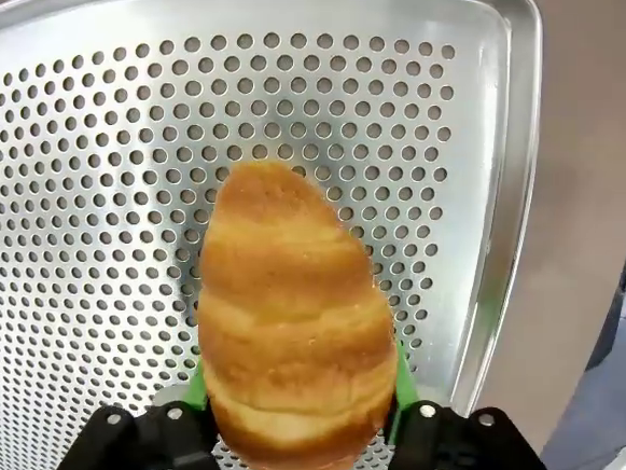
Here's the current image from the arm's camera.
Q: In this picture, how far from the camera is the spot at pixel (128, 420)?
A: 0.088 m
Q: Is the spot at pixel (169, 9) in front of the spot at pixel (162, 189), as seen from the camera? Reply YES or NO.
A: YES
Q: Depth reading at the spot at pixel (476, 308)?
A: 0.146 m
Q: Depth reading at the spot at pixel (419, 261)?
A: 0.139 m
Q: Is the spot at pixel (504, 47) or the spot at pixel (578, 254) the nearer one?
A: the spot at pixel (504, 47)
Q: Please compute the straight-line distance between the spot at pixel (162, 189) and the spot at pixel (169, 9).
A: 0.059 m
